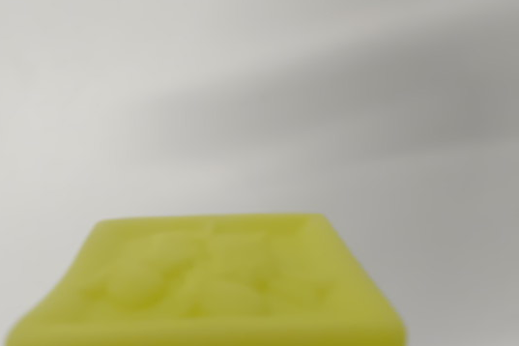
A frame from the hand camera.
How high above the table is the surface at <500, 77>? approx. 0 mm
